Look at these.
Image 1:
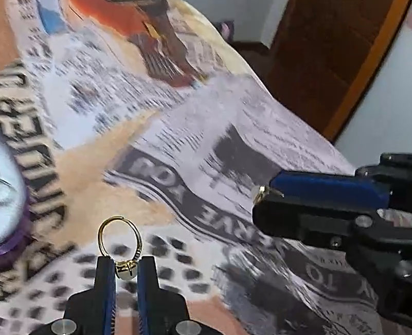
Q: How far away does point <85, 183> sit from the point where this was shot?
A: about 8.0 inches
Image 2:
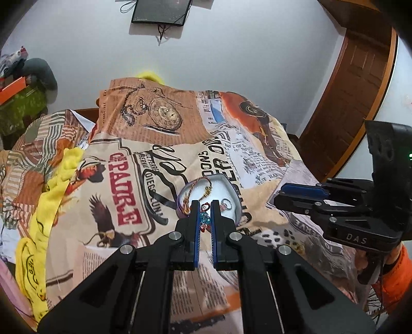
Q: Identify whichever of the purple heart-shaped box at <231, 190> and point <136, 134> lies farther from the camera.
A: point <136, 134>
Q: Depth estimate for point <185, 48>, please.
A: about 39.8 inches
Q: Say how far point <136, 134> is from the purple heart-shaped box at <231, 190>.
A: about 12.2 inches
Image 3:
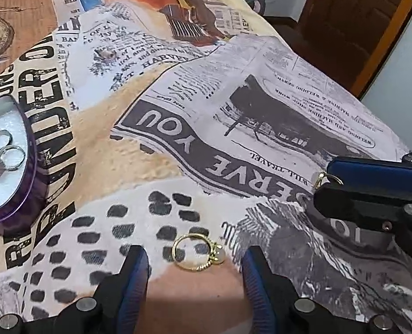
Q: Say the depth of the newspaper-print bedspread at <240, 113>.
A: about 8.4 inches
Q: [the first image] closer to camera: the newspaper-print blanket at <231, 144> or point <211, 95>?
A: the newspaper-print blanket at <231, 144>
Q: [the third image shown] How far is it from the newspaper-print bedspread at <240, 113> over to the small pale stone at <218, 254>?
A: about 4.9 inches
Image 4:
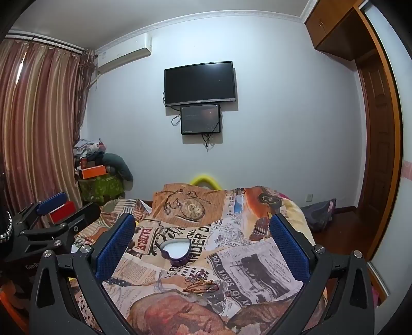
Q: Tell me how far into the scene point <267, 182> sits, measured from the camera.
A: about 61.6 inches
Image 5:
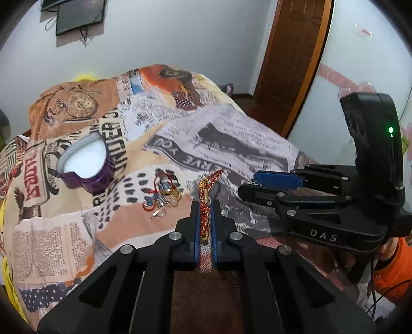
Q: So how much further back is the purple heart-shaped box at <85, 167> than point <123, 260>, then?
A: about 5.0 inches
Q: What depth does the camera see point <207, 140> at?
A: about 10.6 inches
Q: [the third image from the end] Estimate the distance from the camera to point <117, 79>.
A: about 8.7 inches
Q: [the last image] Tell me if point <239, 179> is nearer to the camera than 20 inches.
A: yep
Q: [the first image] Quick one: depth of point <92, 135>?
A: about 9.8 inches
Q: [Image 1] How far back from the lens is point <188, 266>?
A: about 6.8 inches
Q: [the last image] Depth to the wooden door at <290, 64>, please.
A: about 54.3 inches
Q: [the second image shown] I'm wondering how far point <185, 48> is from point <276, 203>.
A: about 52.1 inches
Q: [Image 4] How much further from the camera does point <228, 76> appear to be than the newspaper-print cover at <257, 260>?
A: about 38.5 inches
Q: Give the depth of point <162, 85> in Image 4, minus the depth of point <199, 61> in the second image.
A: 17.4 inches
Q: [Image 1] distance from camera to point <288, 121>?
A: about 14.9 inches
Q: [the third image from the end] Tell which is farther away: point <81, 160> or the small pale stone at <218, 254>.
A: point <81, 160>
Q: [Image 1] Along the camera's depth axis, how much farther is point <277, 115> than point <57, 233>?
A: about 7.9 inches
